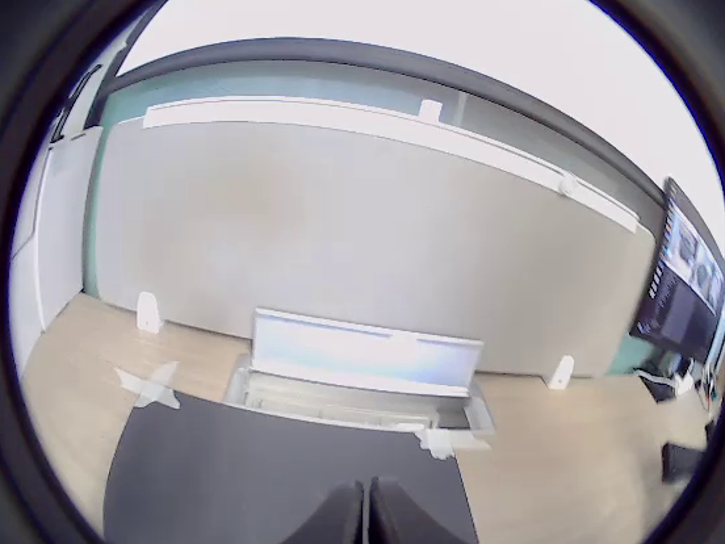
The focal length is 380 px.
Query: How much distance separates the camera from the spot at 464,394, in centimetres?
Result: about 50.5 centimetres
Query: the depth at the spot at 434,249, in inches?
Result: about 17.8 inches
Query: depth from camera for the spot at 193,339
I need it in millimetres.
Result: about 488 millimetres
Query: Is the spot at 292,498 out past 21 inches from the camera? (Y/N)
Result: N
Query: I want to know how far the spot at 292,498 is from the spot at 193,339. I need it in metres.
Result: about 0.299 metres
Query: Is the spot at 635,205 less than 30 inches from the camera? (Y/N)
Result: Y
